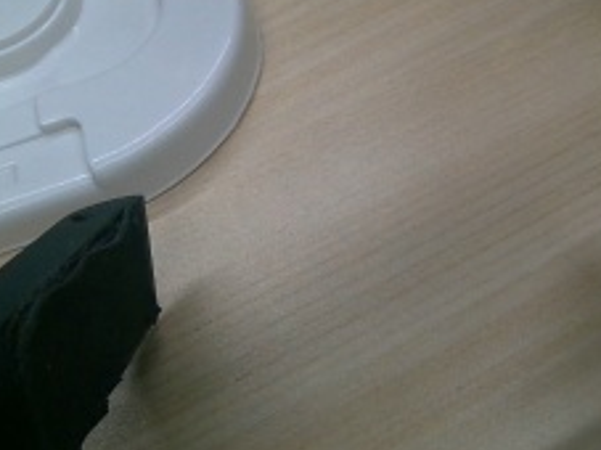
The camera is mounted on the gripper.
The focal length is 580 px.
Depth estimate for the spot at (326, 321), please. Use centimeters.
10.4 centimeters
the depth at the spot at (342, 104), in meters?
0.123 meters
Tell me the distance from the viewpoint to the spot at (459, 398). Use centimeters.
9.6 centimeters
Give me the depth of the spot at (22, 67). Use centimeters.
12.5 centimeters
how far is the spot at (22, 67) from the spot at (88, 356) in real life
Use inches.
3.0 inches
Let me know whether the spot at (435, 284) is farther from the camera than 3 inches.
yes
